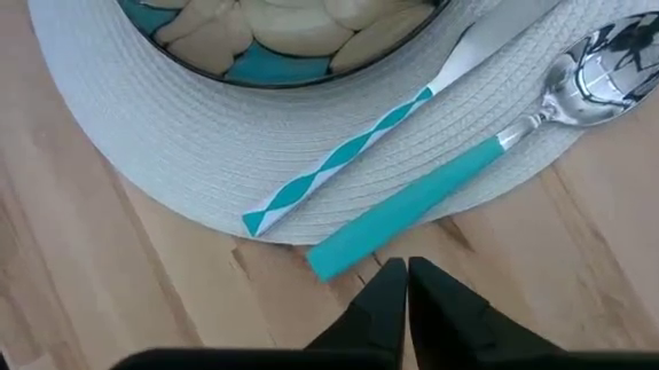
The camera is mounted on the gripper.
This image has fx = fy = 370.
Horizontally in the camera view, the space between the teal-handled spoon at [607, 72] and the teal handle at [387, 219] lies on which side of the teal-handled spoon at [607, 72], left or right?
Left.
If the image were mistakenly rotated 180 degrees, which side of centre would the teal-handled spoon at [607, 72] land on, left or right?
Left.
